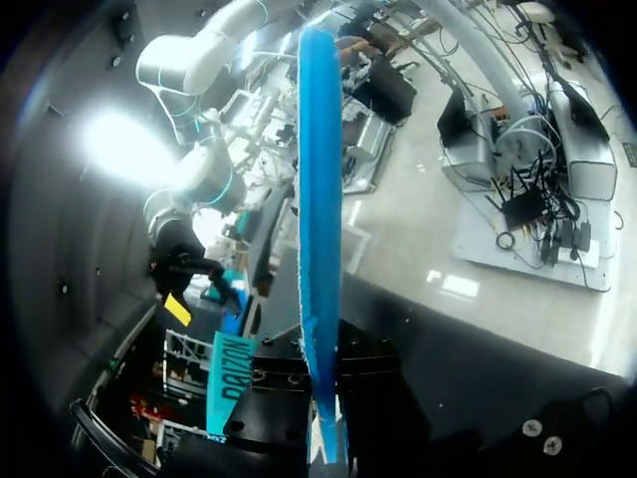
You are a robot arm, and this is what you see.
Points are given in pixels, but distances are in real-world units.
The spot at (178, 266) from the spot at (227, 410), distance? ~354 mm
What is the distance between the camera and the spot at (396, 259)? I'd say 1250 mm.
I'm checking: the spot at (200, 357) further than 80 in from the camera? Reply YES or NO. YES
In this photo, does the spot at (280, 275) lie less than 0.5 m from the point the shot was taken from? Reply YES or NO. NO
